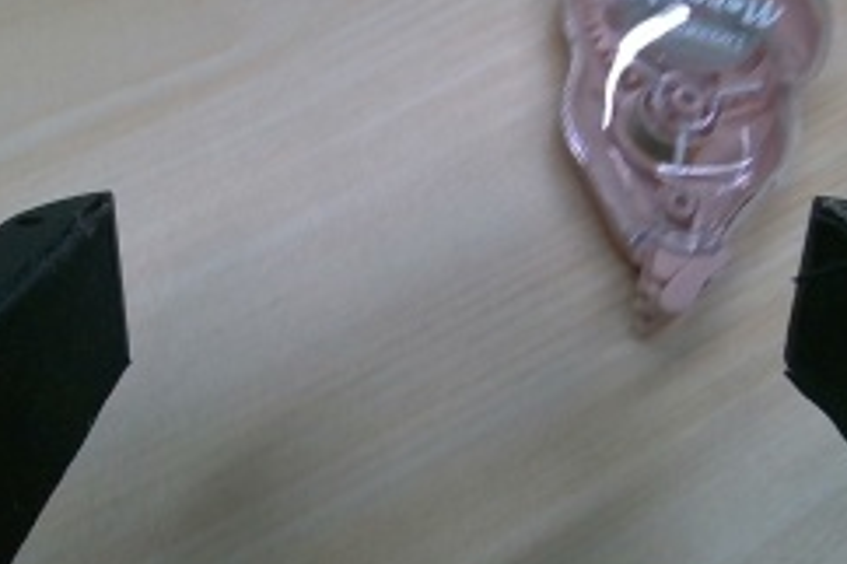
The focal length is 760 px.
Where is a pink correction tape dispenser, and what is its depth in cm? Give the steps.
Position in the image: (705, 43)
Opposite edges: (565, 117), (792, 117)
Span in the image = 792 - 565 = 227 px
Physical span ~ 4.4 cm
Depth = focal length * physical span / span in the image = 760 * 4.4 / 227 = 14.7 cm
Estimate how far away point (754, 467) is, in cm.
11.6
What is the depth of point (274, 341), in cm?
12.6
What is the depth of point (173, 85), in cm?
15.2
